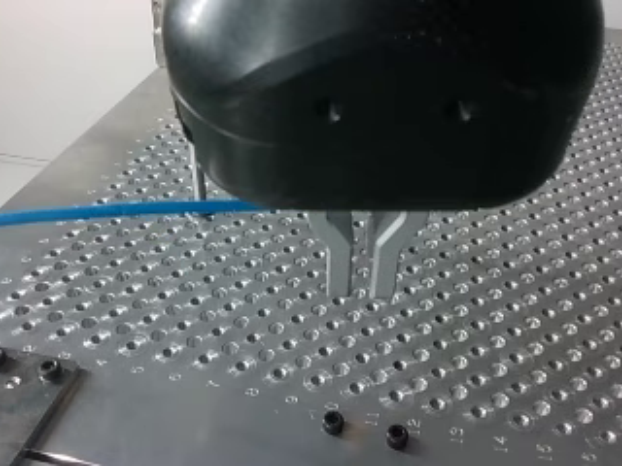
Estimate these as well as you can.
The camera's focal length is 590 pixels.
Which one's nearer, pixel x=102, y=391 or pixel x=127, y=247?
Pixel x=102, y=391.
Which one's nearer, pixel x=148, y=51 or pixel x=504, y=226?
Pixel x=504, y=226.
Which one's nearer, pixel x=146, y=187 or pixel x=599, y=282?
Pixel x=599, y=282.
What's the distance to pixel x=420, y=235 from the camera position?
About 0.397 metres.
